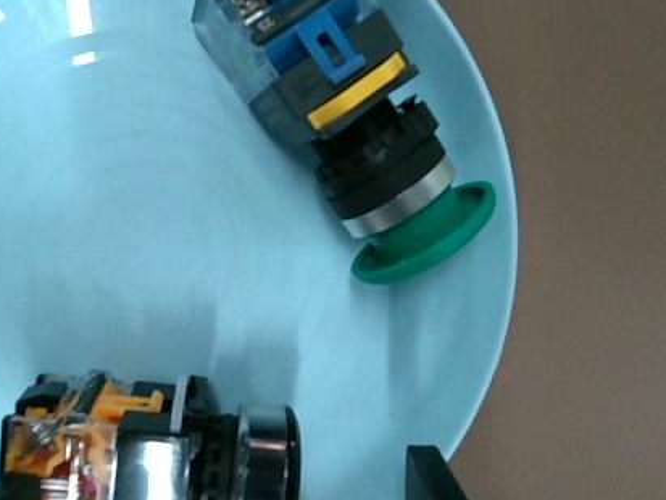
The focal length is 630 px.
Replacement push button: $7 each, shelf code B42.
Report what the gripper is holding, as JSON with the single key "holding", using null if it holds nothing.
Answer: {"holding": null}
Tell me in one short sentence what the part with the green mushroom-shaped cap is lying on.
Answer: It is lying on a light blue plate.
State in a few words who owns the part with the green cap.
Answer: Can't tell from the photo.
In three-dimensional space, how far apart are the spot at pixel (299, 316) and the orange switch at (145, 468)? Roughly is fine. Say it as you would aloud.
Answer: fifty-nine millimetres
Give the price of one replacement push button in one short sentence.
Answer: One replacement push button costs $7.
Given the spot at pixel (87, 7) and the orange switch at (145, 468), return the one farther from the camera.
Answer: the spot at pixel (87, 7)
